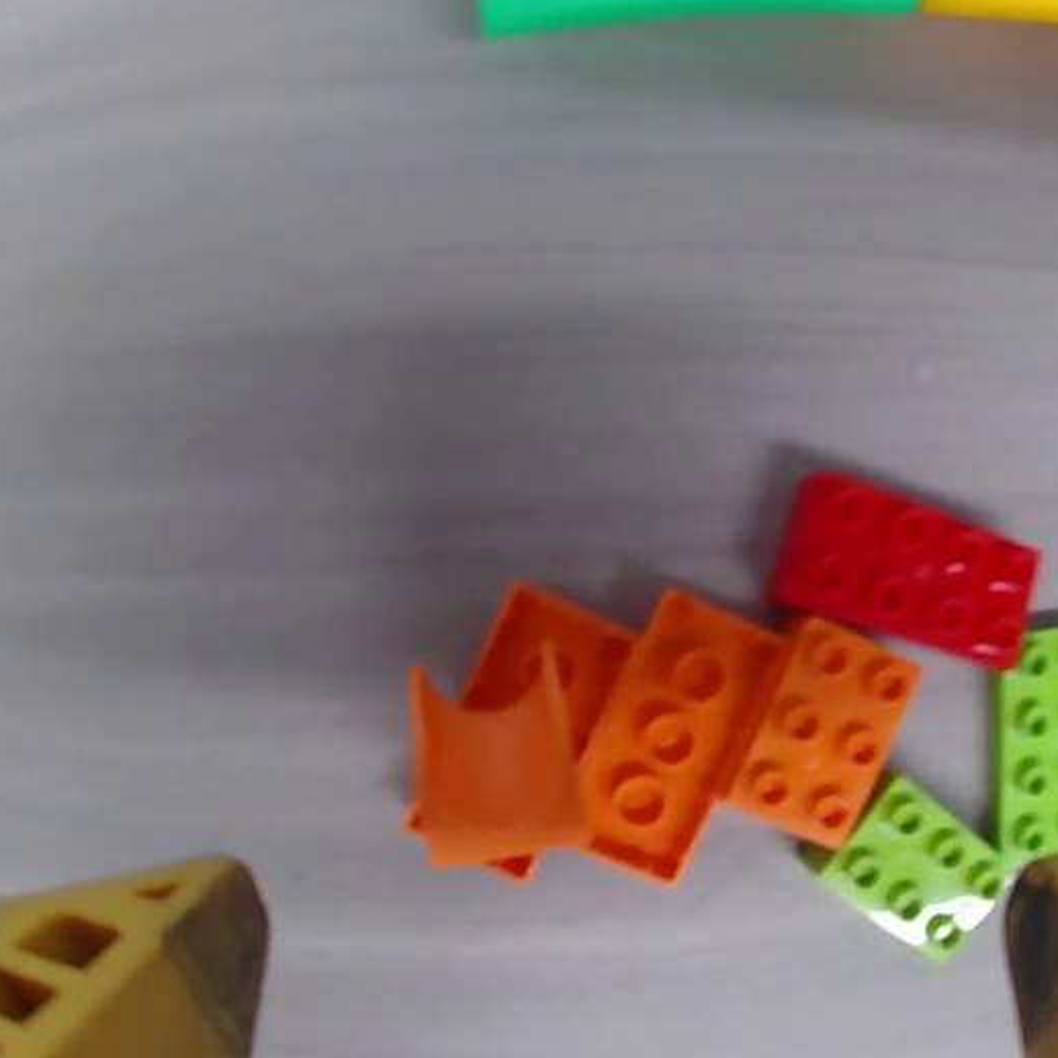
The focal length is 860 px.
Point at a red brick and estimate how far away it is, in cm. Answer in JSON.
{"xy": [903, 563], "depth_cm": 19.3}
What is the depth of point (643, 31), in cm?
22.2
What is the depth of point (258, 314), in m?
0.20
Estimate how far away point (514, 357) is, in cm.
20.9
